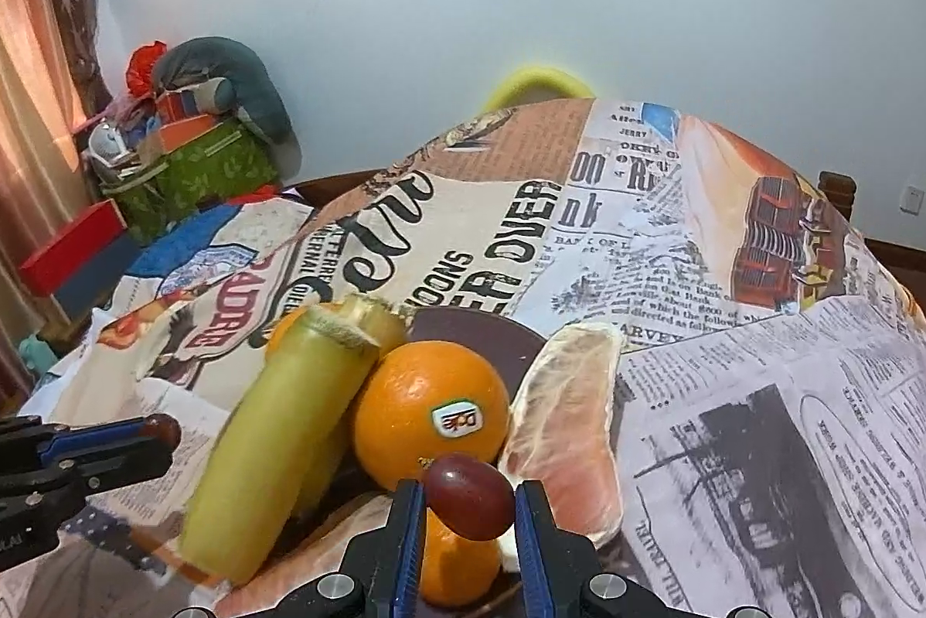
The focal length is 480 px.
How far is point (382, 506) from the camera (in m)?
0.186
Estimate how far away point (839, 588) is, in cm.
14.6
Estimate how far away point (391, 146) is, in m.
1.459
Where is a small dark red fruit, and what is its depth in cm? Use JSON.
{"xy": [468, 494], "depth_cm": 12.0}
